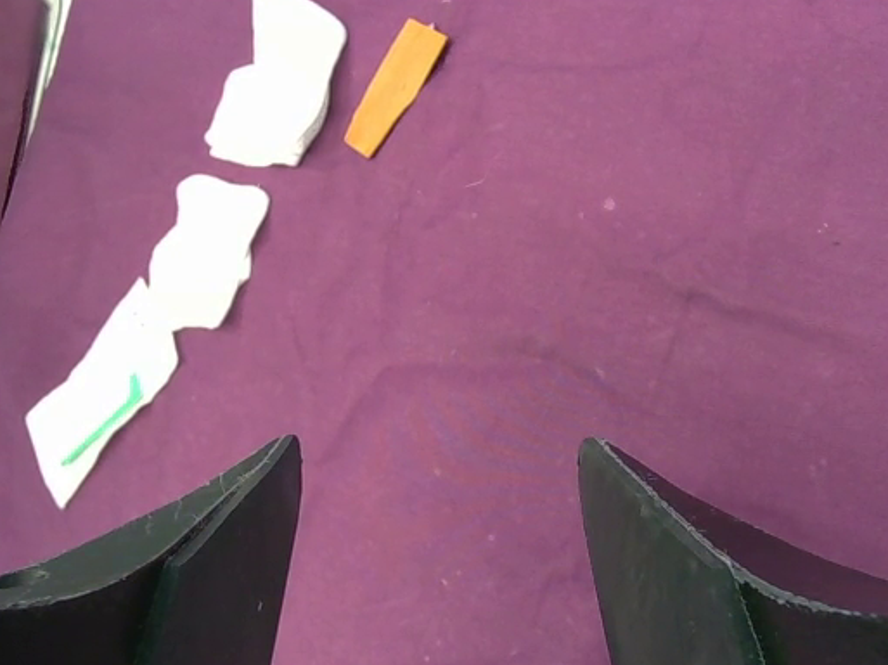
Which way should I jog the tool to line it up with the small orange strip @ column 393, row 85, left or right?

Left

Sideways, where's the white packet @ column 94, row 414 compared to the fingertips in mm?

186 mm to the left

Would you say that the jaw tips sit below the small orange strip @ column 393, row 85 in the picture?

Yes

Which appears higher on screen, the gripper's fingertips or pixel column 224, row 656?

The gripper's fingertips

